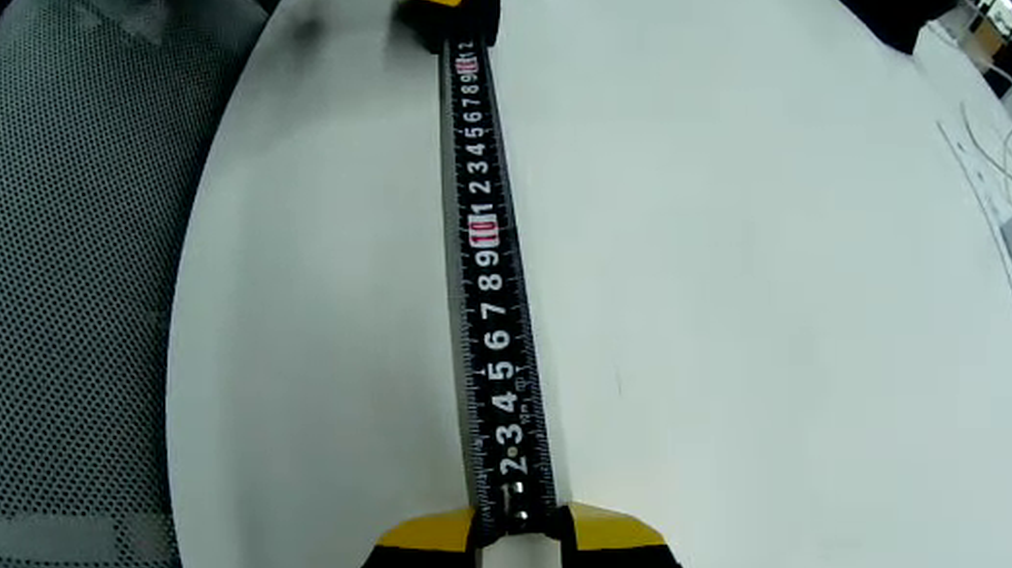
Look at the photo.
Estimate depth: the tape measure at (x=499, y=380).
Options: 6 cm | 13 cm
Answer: 13 cm
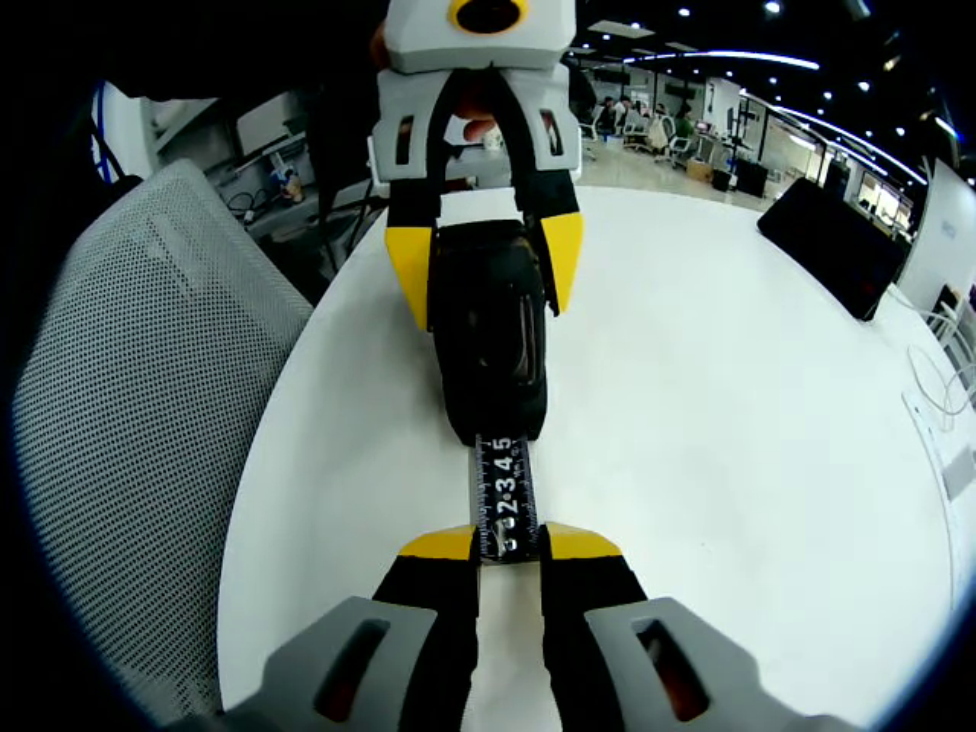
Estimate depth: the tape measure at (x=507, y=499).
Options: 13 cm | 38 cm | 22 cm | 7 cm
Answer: 13 cm
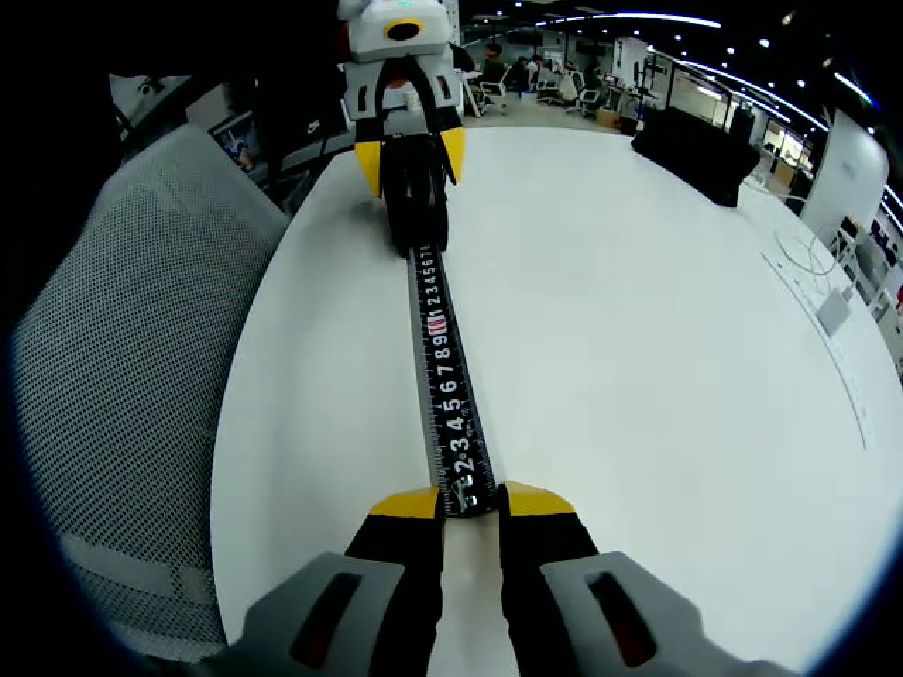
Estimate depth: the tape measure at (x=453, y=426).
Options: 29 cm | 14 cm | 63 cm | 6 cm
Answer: 14 cm
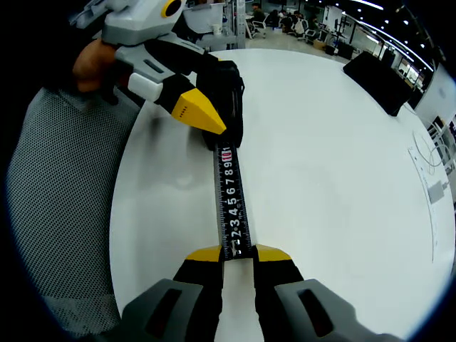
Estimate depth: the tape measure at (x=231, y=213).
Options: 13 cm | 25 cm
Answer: 13 cm
